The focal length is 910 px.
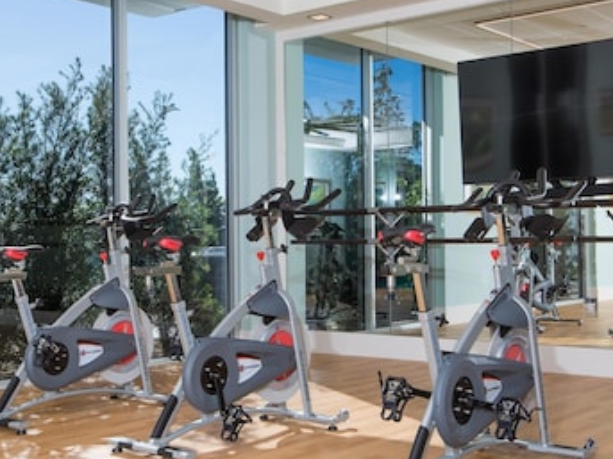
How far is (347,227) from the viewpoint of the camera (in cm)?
732

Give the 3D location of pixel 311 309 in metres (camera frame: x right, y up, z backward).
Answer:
(0.04, -0.66, -7.50)

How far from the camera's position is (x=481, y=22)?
258 inches

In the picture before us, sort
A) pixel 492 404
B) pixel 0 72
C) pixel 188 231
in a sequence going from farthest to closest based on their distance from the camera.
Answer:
pixel 188 231 > pixel 0 72 > pixel 492 404

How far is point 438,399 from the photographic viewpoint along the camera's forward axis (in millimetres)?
3195

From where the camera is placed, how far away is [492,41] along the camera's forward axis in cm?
648

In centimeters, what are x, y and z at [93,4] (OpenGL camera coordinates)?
(-145, 154, -628)

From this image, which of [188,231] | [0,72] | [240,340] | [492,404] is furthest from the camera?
[188,231]

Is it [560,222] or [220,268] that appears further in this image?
[220,268]

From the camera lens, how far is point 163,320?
6.72m

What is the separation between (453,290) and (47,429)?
11.4ft

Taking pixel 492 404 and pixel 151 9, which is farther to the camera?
pixel 151 9

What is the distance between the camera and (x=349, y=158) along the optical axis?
7.42 metres

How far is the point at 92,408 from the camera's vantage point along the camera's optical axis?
496cm

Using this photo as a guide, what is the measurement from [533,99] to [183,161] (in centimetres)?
260

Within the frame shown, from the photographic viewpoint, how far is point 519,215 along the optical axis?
3783mm

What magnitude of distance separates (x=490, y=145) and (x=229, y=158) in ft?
7.09

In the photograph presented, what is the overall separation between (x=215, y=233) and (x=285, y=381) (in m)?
2.95

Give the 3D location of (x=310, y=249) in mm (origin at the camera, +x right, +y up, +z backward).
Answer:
(29, -162, -7471)

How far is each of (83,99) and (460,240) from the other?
272cm

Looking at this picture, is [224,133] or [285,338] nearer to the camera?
[285,338]

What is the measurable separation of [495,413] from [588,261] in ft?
12.1

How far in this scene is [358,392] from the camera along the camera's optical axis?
5410 mm
